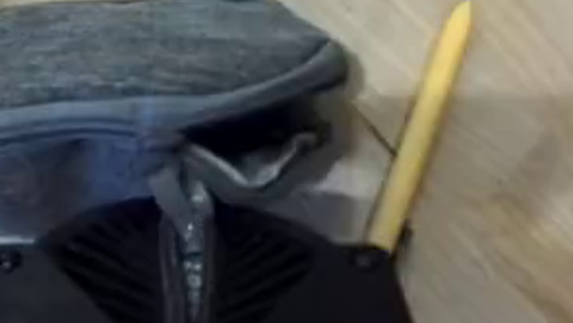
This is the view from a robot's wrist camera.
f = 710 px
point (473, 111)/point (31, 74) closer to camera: point (31, 74)
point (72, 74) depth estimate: 21.4 centimeters
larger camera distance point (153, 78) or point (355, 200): point (355, 200)
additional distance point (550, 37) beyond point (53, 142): 6.1 centimeters
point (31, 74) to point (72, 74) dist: 1.3 centimeters
